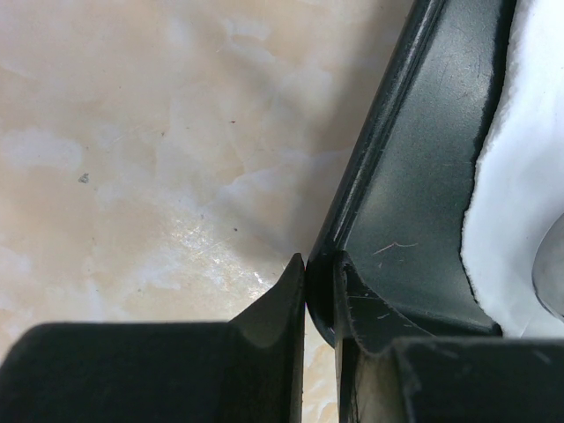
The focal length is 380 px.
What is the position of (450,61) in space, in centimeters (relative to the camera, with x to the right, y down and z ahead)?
(6.0, -5.4, 12.9)

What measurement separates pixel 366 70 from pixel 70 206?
4.60 inches

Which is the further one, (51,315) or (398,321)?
(51,315)

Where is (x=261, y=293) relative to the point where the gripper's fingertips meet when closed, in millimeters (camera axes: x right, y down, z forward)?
(-24, 15, 12)

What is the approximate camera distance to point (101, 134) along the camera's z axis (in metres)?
0.14

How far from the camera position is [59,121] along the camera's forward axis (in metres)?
0.14

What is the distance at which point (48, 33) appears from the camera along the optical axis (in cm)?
12.6

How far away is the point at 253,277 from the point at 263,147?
53 mm

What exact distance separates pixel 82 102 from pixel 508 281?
18.1cm

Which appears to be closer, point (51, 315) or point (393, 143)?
point (393, 143)

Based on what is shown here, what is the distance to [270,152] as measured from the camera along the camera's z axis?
0.460 feet

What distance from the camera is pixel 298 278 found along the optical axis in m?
0.12

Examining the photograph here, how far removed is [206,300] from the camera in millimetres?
161

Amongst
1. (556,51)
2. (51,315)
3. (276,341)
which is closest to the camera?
(276,341)

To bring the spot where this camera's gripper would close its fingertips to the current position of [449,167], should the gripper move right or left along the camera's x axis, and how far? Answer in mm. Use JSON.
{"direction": "right", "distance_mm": 49}

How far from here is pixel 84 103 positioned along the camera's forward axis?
134mm

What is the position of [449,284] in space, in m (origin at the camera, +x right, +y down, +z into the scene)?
(0.074, 0.032, 0.161)

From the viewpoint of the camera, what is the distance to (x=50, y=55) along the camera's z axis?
12.8cm

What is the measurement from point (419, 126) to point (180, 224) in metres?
0.10

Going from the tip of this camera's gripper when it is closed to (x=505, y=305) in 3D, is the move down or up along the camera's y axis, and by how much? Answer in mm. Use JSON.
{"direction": "down", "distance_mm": 24}

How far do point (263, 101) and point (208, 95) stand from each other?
19mm

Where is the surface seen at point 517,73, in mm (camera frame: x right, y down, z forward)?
(83, -49, 125)

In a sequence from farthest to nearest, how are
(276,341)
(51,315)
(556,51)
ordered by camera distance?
(51,315), (556,51), (276,341)

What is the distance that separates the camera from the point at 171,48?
0.419ft

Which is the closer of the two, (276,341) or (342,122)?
(276,341)

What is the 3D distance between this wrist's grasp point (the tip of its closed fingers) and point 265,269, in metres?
0.02

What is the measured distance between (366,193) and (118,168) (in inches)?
3.57
